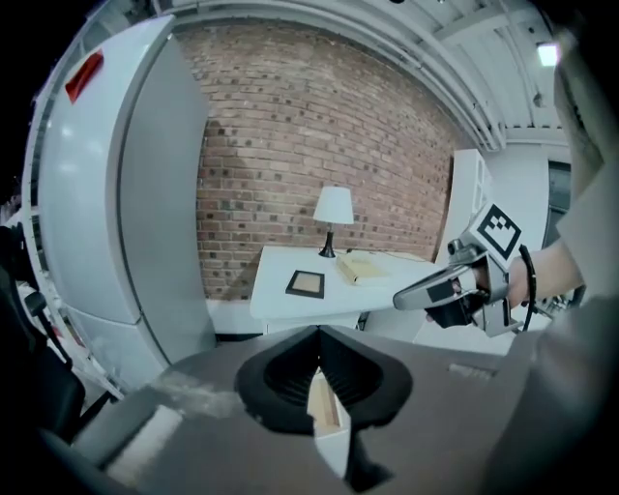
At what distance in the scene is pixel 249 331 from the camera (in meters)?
0.928

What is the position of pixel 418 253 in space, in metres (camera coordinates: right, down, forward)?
(1.047, 0.028, 1.250)

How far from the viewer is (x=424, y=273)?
2.359 feet

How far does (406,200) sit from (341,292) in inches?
40.63

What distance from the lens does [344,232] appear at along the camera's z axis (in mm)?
956

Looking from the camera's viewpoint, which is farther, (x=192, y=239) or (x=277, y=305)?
(x=192, y=239)

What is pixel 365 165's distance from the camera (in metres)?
0.843

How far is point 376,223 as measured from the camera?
100.4 centimetres

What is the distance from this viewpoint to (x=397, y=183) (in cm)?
94.9

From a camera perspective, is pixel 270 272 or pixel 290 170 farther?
pixel 290 170

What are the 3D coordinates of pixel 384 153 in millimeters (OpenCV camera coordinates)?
(508, -686, 847)

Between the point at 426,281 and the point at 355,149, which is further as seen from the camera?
the point at 355,149

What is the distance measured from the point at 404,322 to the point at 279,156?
4.009 ft

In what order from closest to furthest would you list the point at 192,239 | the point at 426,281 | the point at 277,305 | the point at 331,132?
the point at 426,281, the point at 277,305, the point at 192,239, the point at 331,132

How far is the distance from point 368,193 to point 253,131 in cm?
79.6

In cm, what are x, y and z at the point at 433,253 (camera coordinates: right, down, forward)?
(134.8, 3.1, 133.9)

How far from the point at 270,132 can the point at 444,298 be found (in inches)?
37.21

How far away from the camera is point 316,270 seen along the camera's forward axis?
0.587 m

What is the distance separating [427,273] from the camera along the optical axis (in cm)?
72.7

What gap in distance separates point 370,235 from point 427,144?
1026mm

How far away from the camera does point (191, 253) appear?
593 mm

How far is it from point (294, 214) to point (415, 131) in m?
1.222

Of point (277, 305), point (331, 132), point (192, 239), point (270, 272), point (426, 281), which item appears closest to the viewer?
point (426, 281)
